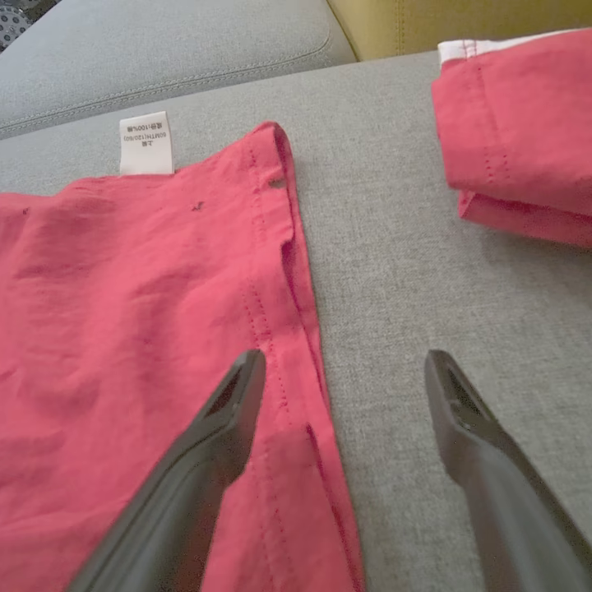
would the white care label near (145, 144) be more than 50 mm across no
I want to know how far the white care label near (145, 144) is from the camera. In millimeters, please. 203 mm
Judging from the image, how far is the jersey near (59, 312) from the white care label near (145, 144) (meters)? 0.104 m
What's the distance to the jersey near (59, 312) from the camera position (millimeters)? 149 mm
